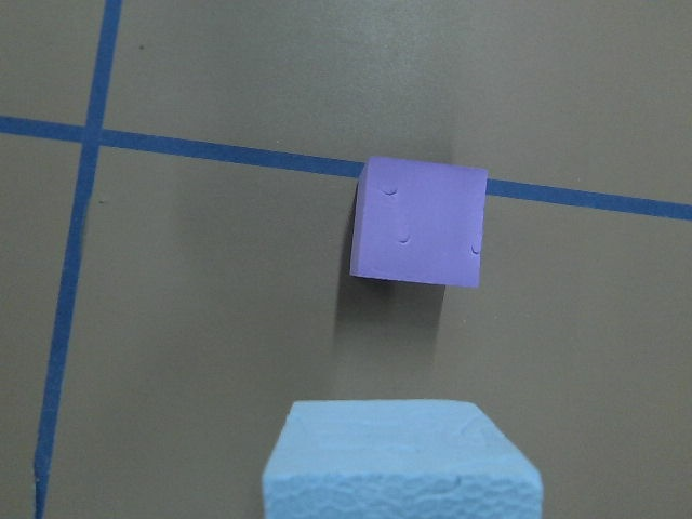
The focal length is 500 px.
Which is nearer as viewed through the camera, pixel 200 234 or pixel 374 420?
pixel 374 420

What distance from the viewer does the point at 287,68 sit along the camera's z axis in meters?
0.307

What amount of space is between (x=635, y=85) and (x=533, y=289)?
0.486 ft

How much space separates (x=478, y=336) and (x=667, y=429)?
136mm

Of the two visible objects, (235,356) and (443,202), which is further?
(235,356)

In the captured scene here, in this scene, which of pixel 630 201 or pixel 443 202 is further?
pixel 630 201

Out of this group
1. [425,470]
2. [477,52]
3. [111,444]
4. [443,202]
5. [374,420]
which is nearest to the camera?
[425,470]

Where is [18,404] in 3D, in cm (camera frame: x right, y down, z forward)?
(-19.1, 8.6, 29.0)

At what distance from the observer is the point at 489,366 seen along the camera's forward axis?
309mm

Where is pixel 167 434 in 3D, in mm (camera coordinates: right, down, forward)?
(-106, 104, 295)

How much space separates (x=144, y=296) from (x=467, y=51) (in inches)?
9.85

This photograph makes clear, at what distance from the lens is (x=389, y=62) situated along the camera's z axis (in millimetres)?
311

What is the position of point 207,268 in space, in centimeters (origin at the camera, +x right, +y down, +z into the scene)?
(-8.4, 0.7, 30.0)

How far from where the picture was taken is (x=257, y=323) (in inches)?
11.82

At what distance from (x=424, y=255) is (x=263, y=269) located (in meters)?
0.104

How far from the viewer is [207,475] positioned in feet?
0.969

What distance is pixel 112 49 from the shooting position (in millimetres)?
301

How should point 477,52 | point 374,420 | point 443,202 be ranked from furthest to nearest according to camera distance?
point 477,52
point 443,202
point 374,420

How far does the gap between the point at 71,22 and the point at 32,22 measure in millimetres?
23

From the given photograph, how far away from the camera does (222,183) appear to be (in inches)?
11.89

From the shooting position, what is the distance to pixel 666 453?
31.5 centimetres

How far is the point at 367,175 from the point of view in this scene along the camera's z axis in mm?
250

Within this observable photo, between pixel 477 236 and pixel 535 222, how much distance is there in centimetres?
8.4
